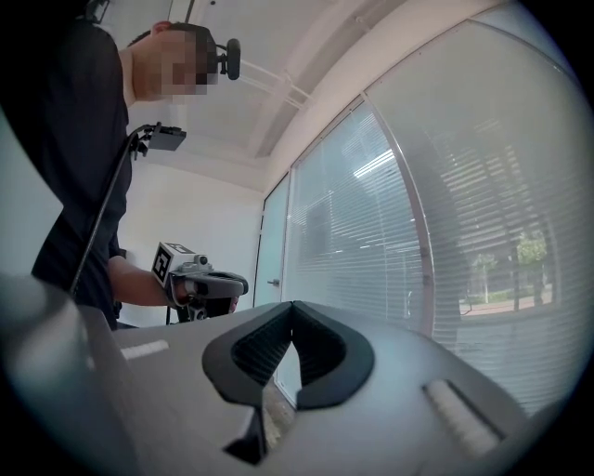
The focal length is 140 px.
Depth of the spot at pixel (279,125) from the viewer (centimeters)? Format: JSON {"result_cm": 194}
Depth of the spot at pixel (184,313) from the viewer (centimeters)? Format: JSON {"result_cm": 19}
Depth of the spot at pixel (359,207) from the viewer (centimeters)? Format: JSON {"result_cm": 66}
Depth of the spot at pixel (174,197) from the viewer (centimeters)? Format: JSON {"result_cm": 162}
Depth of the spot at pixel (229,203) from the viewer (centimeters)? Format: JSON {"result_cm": 196}
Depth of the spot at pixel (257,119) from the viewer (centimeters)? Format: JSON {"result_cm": 174}
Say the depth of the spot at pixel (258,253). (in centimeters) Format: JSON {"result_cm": 192}
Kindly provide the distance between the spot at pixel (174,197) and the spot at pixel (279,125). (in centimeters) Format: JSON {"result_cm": 193}
